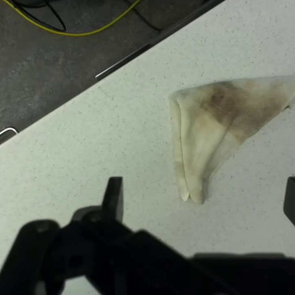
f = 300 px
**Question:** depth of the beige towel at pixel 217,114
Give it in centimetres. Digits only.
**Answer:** 46.0

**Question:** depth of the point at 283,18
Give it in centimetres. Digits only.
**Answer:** 44.5

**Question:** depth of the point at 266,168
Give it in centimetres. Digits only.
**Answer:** 51.6

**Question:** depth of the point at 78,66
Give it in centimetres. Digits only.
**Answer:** 134.0

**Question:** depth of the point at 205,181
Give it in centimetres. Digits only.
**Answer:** 50.8

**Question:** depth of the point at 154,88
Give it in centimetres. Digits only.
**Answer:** 46.1

